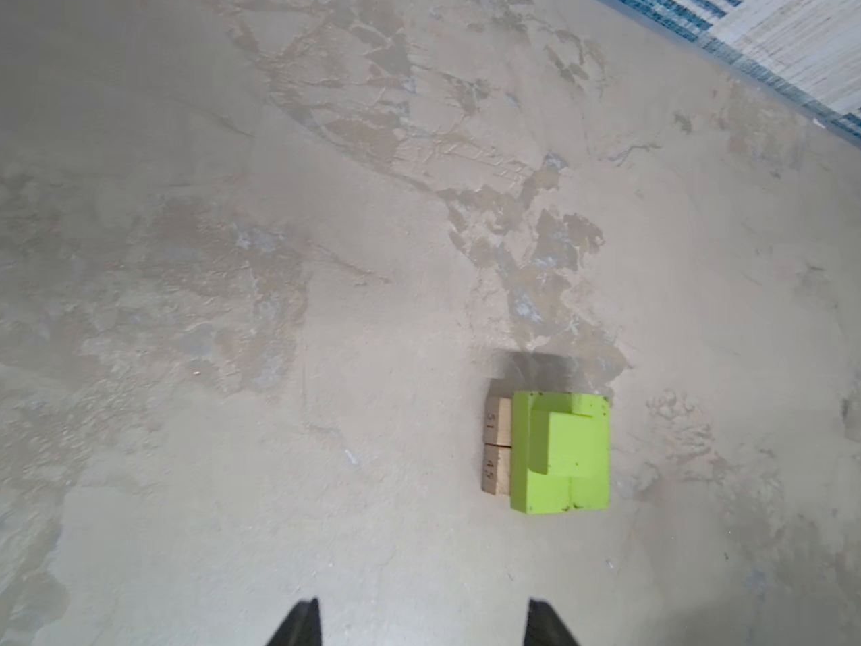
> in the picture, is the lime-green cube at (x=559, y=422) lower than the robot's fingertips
no
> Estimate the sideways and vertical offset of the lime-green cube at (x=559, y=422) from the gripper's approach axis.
right by 2.9in; down by 2.3in
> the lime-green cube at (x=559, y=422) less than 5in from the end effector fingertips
no
